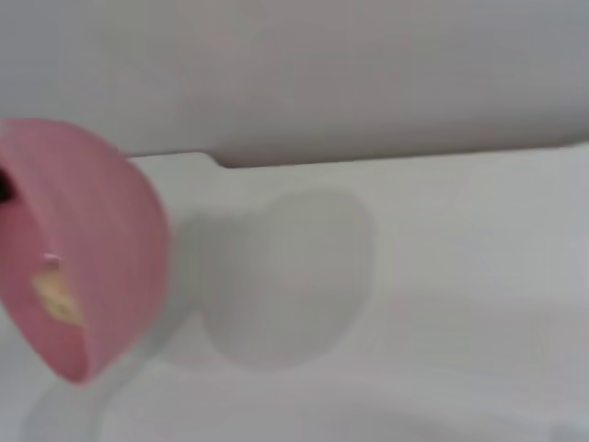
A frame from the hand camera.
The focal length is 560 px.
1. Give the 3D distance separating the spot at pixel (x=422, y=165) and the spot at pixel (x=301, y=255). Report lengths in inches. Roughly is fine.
4 inches
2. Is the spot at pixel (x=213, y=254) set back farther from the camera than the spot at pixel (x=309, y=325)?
yep
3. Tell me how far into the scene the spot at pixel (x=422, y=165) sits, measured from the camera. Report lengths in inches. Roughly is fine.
16 inches
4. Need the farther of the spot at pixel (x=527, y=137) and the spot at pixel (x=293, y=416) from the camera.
the spot at pixel (x=527, y=137)
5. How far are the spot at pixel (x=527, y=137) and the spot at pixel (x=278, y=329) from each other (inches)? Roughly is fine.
9 inches
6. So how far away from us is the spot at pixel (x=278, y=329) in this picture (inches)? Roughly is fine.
16 inches
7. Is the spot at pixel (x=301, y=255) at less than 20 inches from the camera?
yep
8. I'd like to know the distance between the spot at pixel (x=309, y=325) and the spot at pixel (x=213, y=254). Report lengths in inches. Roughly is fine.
5 inches
